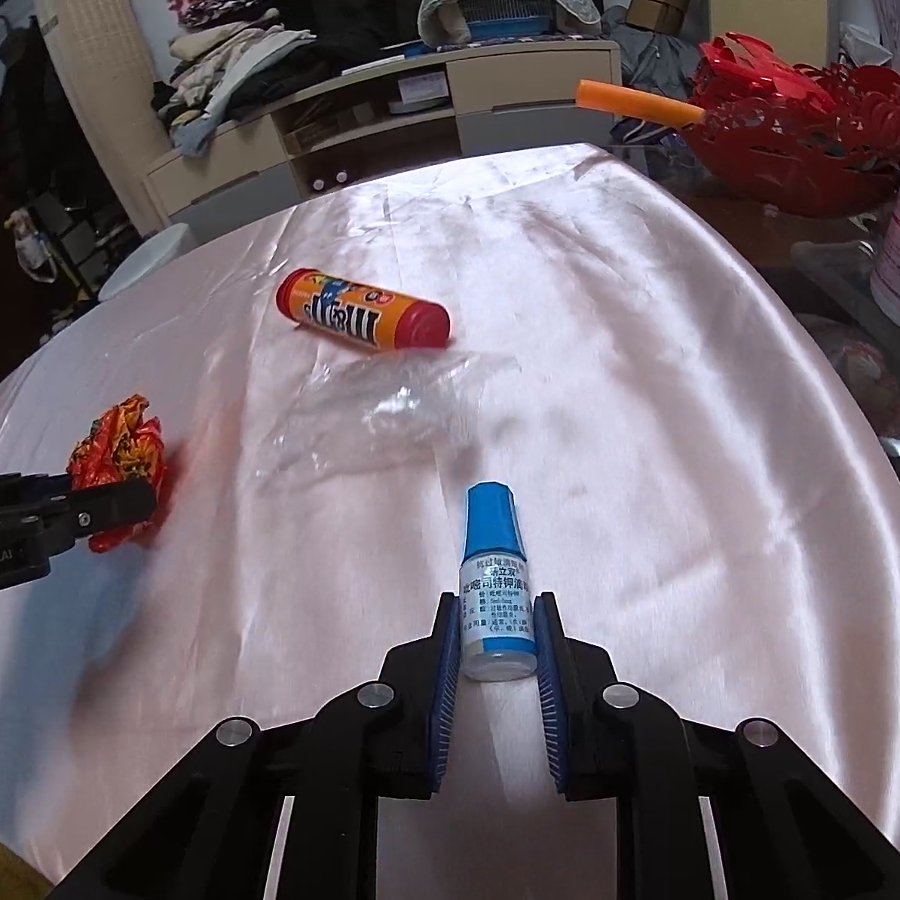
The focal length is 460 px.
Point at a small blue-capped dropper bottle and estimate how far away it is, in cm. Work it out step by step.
Position in the image: (495, 596)
Opposite edges: (459, 583), (529, 581)
Size in pixels = √((529 − 459)² + (583 − 581)²) = 70 px
Physical size ≈ 1.8 cm
Depth = focal length × physical size ÷ size in pixels = 460 × 1.8 ÷ 70 = 11.8 cm
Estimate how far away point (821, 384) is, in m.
0.134
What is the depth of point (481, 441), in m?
0.165
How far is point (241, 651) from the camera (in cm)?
13.5
